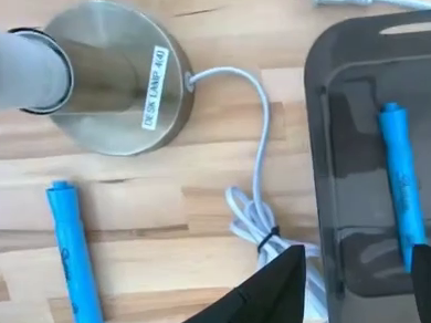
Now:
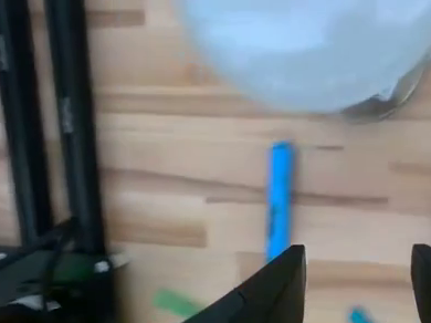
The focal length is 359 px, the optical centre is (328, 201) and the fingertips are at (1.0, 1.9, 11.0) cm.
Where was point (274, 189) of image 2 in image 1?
[62, 231]
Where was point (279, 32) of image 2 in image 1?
out of view
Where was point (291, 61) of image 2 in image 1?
out of view
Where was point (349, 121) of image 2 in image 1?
[128, 151]
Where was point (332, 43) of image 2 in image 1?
out of view
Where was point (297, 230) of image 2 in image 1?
[101, 268]
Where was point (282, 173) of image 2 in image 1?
[69, 212]
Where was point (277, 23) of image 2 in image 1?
out of view
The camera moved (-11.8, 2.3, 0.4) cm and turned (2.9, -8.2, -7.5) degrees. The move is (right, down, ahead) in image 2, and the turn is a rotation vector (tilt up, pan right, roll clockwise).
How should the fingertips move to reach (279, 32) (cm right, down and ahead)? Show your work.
Same point in image 1: out of view, so can't triangulate
Estimated depth ≈ 10.8 cm
Right of the camera = (x − centre x) × depth / focal length = (279 − 328) × 10.8 / 359 = -1.5 cm
Down from the camera = (y − centre y) × depth / focal length = (32 − 201) × 10.8 / 359 = -5.1 cm
From the fingertips = (right, down, depth) − fingertips = (-1.5, -5.1, 10.8) − (1.0, 1.9, 11.0) = (-2.5, -7.0, -0.2) cm
Between the fingers? no
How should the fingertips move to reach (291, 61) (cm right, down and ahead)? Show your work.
Same point in image 1: out of view, so can't triangulate
Estimated depth ≈ 11.1 cm
Right of the camera = (x − centre x) × depth / focal length = (291 − 328) × 11.1 / 359 = -1.1 cm
Down from the camera = (y − centre y) × depth / focal length = (61 − 201) × 11.1 / 359 = -4.3 cm
From the fingertips = (right, down, depth) − fingertips = (-1.1, -4.3, 11.1) − (1.0, 1.9, 11.0) = (-2.1, -6.2, 0.1) cm
Between the fingers? no
